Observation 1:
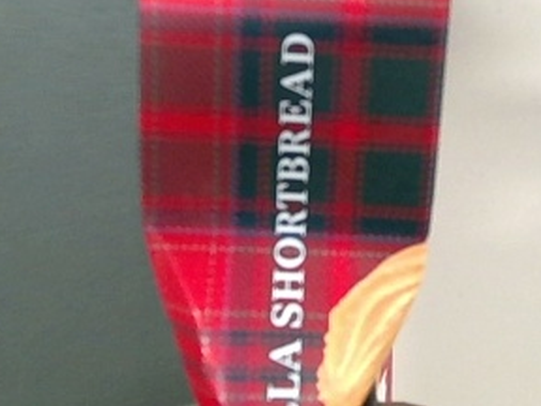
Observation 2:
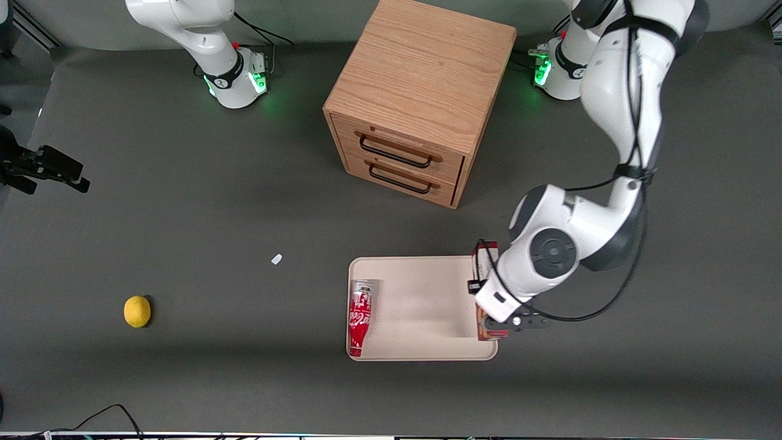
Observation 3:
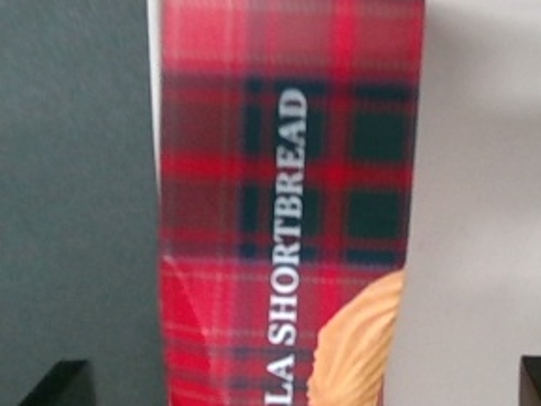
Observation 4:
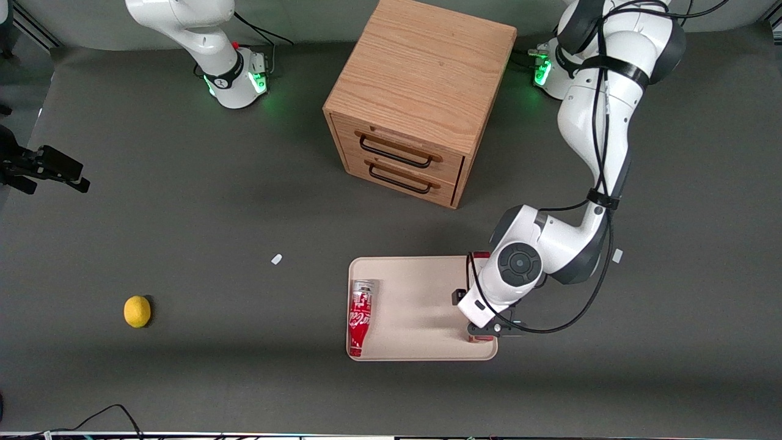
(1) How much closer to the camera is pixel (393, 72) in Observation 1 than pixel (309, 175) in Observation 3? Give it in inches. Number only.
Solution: 1.7
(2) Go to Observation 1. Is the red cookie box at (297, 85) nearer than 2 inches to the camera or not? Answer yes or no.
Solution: no
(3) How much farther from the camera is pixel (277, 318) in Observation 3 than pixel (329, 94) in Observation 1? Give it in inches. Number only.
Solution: 1.9
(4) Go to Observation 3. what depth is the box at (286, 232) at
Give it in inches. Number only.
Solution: 5.3
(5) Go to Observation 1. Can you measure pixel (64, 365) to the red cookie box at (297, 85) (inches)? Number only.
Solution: 10.1
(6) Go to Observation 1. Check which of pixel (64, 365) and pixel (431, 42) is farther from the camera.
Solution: pixel (64, 365)
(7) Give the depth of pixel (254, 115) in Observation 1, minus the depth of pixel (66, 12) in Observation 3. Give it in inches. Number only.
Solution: -5.1
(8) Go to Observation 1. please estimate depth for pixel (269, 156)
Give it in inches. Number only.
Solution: 3.7
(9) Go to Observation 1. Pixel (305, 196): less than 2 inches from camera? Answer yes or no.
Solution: no
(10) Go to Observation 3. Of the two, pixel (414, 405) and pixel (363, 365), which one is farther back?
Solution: pixel (414, 405)
